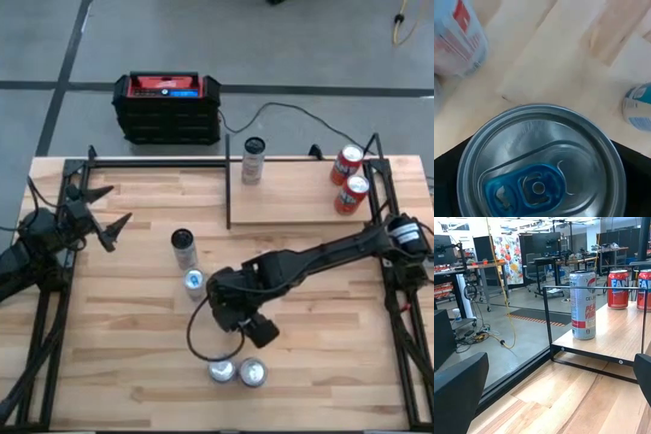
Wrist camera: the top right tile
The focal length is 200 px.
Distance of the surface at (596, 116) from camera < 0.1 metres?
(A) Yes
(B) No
B

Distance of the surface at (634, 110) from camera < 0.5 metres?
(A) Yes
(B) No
A

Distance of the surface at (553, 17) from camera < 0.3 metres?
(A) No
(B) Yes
B

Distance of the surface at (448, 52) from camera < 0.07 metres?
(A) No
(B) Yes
A

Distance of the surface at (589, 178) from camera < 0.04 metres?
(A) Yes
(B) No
B

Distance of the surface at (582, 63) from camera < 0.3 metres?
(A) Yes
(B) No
A

